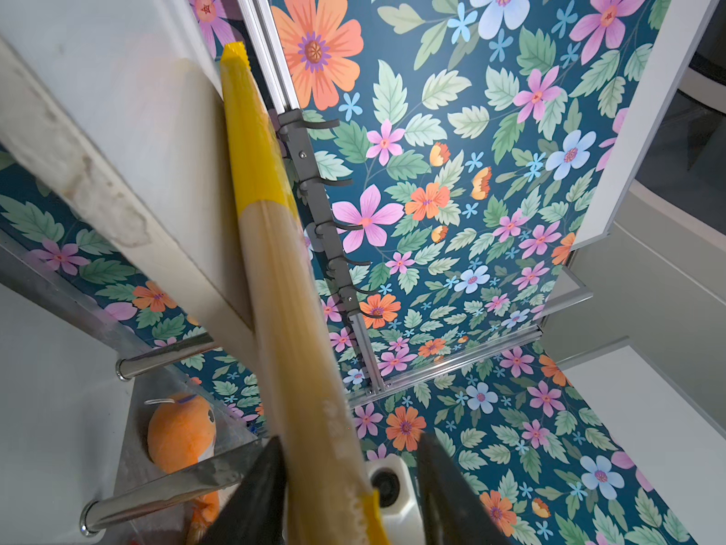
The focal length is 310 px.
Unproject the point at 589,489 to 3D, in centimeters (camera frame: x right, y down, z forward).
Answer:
(54.1, 48.3, 73.3)

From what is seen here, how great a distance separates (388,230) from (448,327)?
0.403m

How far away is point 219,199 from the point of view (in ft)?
0.442

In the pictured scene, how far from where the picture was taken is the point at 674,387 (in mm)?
875

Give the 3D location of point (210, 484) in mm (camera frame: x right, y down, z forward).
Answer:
(-159, 206, 310)

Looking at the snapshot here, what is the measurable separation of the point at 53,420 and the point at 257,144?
0.374 metres

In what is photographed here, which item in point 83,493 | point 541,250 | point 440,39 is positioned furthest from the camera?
point 541,250

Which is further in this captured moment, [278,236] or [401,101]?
[401,101]

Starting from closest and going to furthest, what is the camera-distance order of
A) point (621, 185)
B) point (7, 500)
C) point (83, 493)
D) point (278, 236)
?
1. point (278, 236)
2. point (7, 500)
3. point (83, 493)
4. point (621, 185)

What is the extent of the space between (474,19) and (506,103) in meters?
0.125

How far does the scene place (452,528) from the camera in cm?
6.5

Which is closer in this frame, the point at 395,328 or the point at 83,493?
the point at 83,493

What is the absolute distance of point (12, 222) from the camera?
0.388 metres

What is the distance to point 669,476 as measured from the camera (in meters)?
0.737

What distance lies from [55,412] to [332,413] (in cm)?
40.0

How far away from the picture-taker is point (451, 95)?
43.8cm

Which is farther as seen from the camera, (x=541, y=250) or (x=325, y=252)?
(x=541, y=250)

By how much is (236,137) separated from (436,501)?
0.148 m

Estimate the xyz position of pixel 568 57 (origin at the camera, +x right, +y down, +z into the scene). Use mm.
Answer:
(291, -285, 444)

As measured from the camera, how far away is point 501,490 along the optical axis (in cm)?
76.1

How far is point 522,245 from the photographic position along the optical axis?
2.279ft

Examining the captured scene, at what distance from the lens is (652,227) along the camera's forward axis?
161.5cm

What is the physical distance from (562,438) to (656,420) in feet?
0.844
